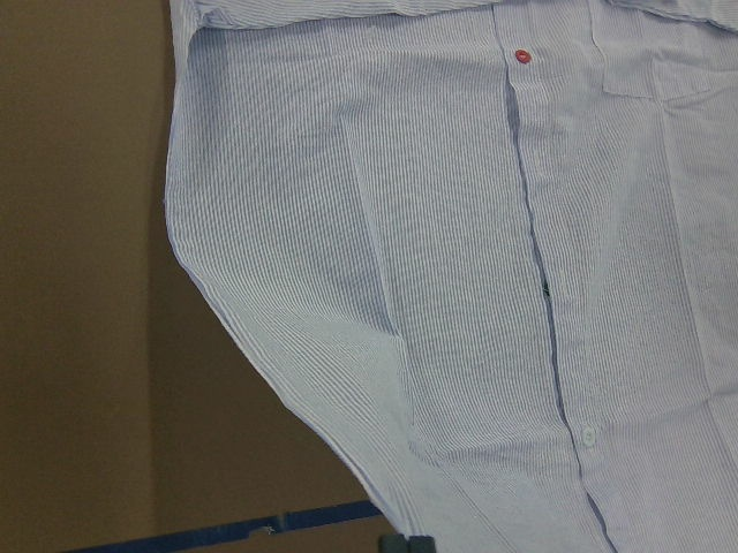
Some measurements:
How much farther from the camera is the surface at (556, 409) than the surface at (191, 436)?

Approximately 5.2 centimeters

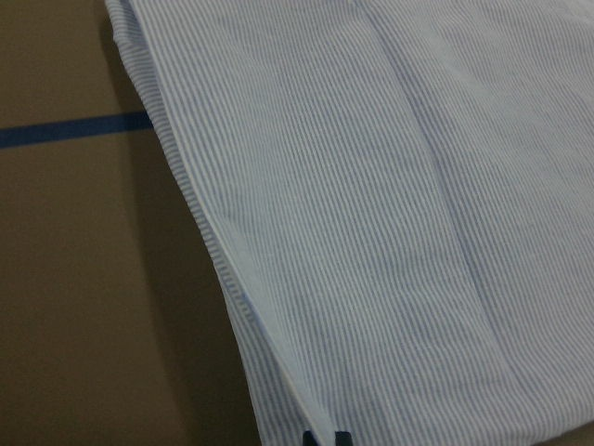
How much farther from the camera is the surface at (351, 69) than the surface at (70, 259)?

Approximately 5.5 centimeters

